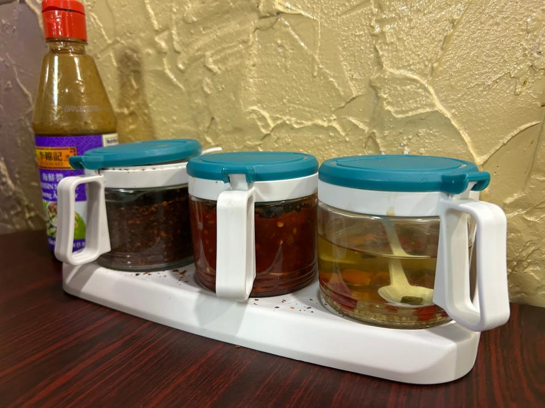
How wide do my fingers need to spread to hold the glass condiment jar located at (410,242), in centimeters? Return JSON.
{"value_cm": 10}
How far does the white rim of jar located at (387,200) extend at its longest, in centimeters? Return JSON.
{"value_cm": 9}
Give an estimate of the overall length of the teal plastic lid located at (403,173). Report lengths in centimeters. Return JSON.
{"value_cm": 9}
In three-dimensional space, how far apart are the glass condiment jar located at (410,242) and the white rim of jar located at (387,200), in centimeters? Return JSON.
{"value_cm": 3}
How much distance separates the camera from the white rim of jar located at (387,200), in centimeters? Return JSON.
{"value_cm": 30}
